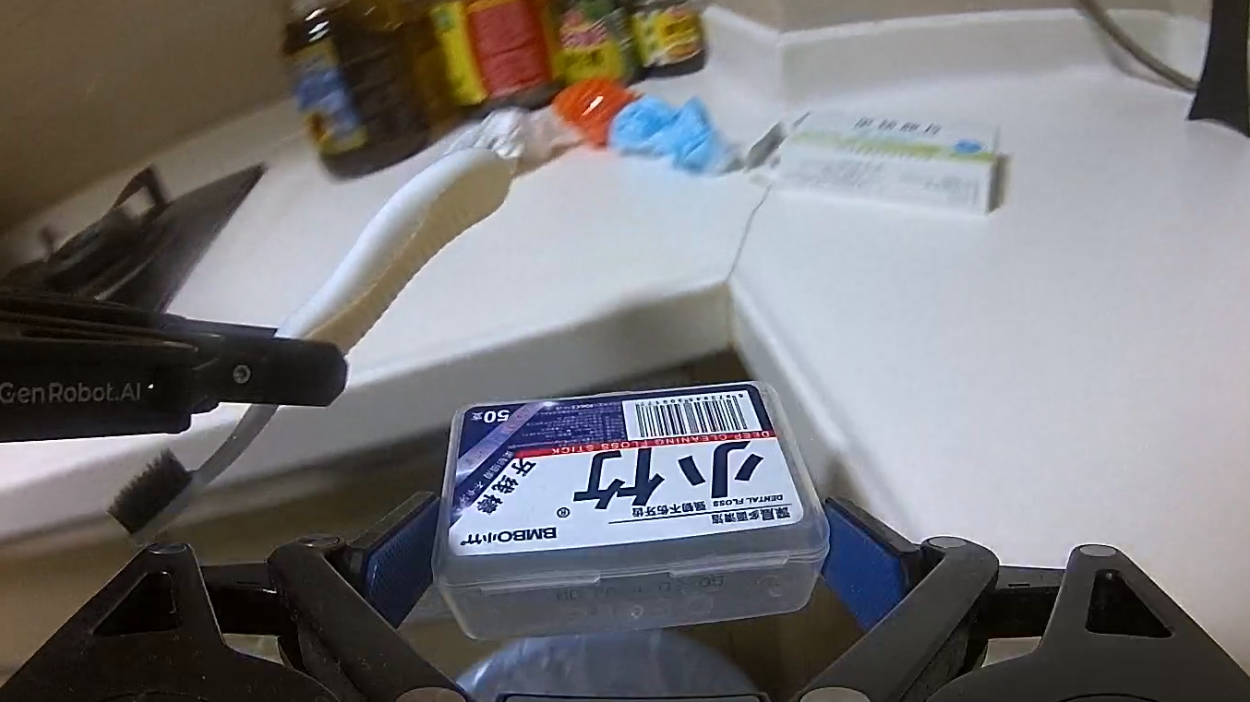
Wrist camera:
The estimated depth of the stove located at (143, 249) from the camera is 0.52 m.
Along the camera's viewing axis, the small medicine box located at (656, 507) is 0.13 m out.
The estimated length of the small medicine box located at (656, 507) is 0.07 m.
